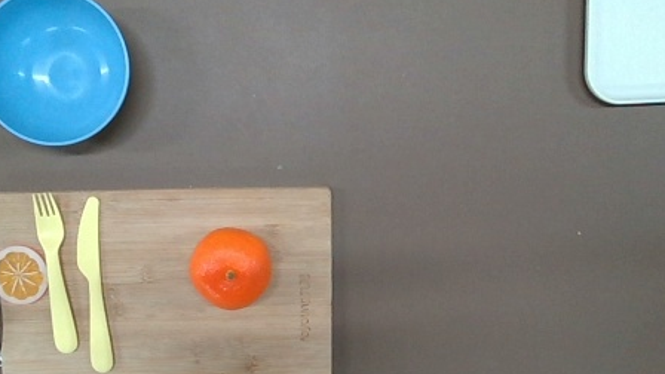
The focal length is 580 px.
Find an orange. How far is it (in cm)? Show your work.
Position in the image: (229, 267)
Endpoints: (230, 227), (230, 309)
Size in the image = 309 − 227 = 82 px
True size ≈ 7.3 cm
Depth = focal length × true size ÷ size in the image = 580 × 7.3 ÷ 82 = 51.6 cm
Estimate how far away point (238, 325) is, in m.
0.566
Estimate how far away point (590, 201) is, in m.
0.569
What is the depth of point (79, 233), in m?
0.550
